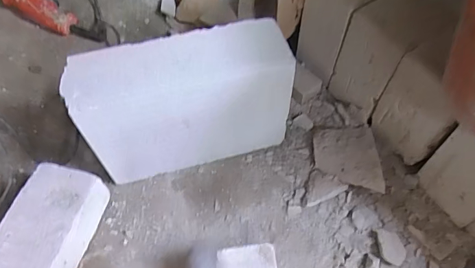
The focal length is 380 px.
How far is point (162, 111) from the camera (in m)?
0.525
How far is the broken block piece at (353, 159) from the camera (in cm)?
62.8
